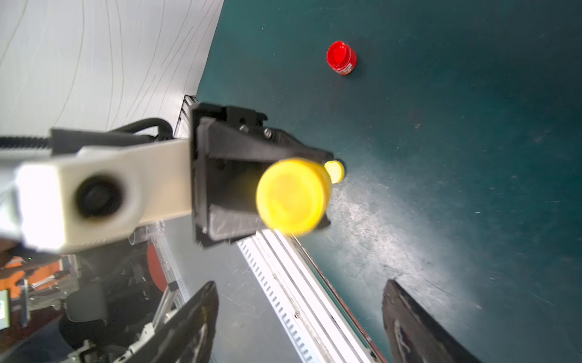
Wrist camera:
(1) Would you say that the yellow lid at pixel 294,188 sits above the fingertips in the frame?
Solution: Yes.
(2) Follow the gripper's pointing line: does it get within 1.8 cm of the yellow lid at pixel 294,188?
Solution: no
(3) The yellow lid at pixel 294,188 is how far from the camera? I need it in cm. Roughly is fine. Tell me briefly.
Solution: 9 cm.
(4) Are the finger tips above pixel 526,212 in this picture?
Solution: No.
